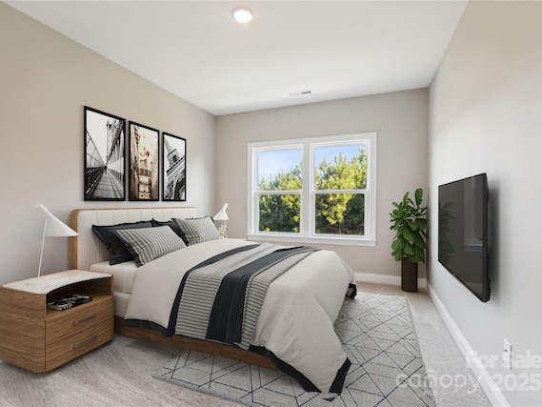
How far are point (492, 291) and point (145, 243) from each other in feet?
8.84

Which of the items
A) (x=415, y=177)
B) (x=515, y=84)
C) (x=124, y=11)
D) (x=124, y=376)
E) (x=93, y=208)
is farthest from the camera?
(x=415, y=177)

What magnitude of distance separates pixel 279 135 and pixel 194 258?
2.94m

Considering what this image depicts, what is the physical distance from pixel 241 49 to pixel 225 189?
2718 millimetres

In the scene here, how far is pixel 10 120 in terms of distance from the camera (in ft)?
7.69

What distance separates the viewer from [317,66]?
3489 mm

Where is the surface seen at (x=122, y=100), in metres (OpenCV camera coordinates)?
(-1.71, -1.18, 3.42)

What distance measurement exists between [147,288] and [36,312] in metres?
0.73

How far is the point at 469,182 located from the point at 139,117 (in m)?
3.46

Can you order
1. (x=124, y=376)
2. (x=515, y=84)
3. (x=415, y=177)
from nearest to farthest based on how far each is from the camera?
(x=515, y=84), (x=124, y=376), (x=415, y=177)

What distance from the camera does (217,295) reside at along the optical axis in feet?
7.20

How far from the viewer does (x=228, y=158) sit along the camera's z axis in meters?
5.36

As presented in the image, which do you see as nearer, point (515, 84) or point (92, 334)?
point (515, 84)

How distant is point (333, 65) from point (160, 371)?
341 centimetres

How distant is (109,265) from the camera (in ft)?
9.05

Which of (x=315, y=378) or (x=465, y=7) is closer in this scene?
(x=315, y=378)

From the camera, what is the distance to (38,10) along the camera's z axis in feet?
7.87

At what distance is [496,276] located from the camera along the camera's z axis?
73.8 inches

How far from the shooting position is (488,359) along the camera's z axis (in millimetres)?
1956

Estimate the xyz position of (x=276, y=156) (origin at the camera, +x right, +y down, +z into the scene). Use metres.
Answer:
(0.09, -0.79, 5.17)

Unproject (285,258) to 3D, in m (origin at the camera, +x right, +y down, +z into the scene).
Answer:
(0.13, 0.52, 2.84)

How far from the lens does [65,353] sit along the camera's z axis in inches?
81.5

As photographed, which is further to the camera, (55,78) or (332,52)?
(332,52)
